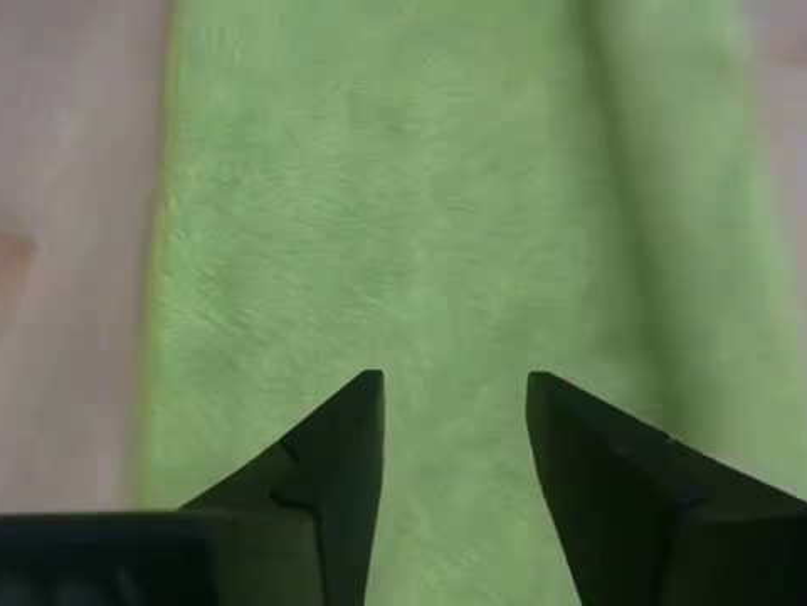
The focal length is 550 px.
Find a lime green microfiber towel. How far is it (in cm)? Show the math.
Position in the image: (466, 207)
Endpoints: (152, 303), (794, 303)
Apparent span = 794 - 152 = 642 px
Real span ≈ 20.9 cm
Depth = focal length · real span / apparent span = 550 · 20.9 / 642 = 17.9 cm
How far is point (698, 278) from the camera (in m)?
0.18
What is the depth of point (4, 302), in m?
0.17
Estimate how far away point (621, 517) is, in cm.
7.1
